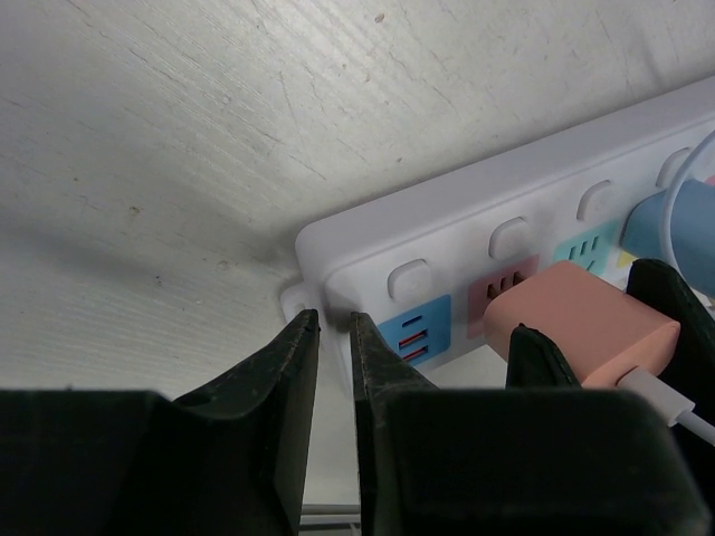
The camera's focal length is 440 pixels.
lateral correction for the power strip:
right
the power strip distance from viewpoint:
14.6 cm
